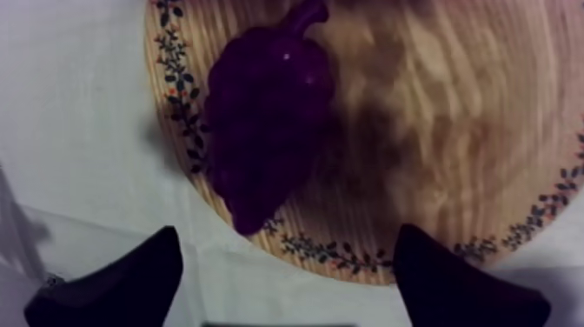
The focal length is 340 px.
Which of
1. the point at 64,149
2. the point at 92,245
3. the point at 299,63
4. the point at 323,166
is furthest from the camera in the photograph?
the point at 92,245

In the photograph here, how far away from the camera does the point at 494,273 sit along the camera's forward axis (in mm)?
222

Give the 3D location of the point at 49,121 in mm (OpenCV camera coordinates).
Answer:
(-213, -37, 227)

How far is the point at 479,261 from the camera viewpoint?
0.209 m

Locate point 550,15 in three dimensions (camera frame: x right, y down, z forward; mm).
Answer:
(148, -89, 146)

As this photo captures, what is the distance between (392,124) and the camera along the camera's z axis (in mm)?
192

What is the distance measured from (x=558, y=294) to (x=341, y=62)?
0.906 ft

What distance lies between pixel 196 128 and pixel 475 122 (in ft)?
0.560

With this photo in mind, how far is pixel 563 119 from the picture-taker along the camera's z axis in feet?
0.547

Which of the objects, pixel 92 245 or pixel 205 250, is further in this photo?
pixel 92 245

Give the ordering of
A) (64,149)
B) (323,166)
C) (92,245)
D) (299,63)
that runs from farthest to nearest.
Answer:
(92,245) → (64,149) → (323,166) → (299,63)

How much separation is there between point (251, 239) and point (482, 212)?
0.158 metres

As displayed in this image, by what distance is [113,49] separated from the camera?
0.197 meters

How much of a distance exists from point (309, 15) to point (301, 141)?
0.064 metres

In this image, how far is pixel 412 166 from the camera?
0.654 feet

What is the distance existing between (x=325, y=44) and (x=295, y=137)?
6.0 centimetres

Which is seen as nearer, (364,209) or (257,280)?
(364,209)

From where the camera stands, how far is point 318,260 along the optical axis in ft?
0.743

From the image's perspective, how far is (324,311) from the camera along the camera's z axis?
256 millimetres

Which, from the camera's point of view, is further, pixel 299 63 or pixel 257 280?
pixel 257 280

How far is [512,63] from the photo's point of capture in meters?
0.165

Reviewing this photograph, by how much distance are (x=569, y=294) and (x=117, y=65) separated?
42.0cm

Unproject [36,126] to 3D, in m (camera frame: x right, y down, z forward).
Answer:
(-0.235, -0.034, 0.232)
